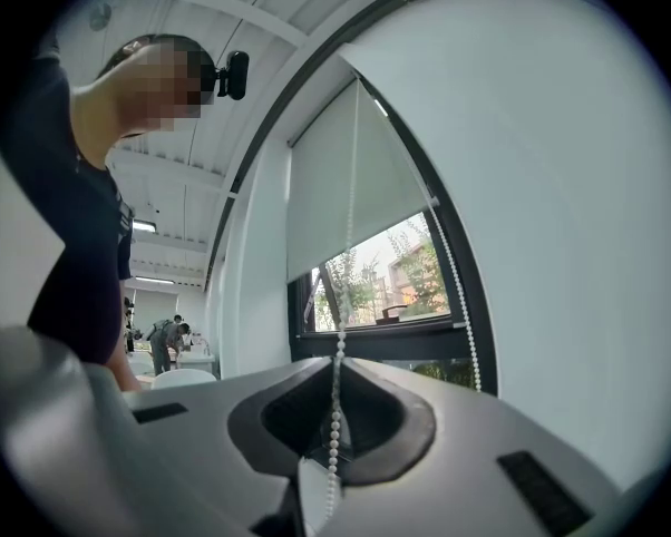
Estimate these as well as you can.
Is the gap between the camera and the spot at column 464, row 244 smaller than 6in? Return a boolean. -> false
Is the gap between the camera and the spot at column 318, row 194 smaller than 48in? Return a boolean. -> true
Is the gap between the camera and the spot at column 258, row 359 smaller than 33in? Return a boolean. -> true
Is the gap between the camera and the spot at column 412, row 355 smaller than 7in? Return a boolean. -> false
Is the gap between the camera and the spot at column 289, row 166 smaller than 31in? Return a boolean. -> false
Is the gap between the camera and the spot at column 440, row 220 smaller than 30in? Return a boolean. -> true
